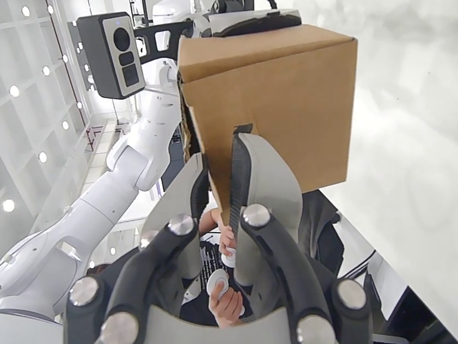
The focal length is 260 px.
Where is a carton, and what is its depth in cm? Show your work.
Position in the image: (280, 105)
Endpoints: (195, 127), (352, 108)
Apparent size = √((352 - 195)² + (127 - 108)²) = 158 px
True size ≈ 8.7 cm
Distance from the camera = focal length × true size / apparent size = 260 × 8.7 / 158 = 14.3 cm
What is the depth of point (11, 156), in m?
4.68
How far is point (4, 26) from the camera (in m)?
4.72
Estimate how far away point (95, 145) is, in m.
6.44
